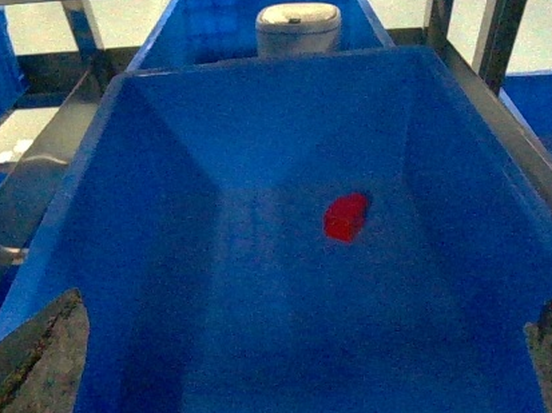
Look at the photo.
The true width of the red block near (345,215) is 4.7 cm.
